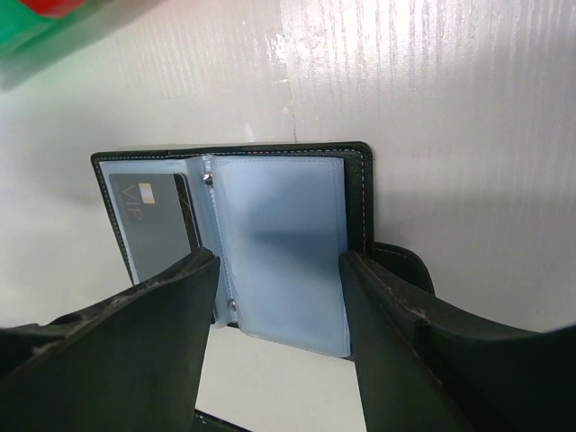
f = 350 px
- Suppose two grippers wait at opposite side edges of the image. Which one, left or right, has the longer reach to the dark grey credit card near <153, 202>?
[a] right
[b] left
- [a] right
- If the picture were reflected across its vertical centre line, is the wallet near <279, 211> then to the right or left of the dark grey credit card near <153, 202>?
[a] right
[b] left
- [b] left
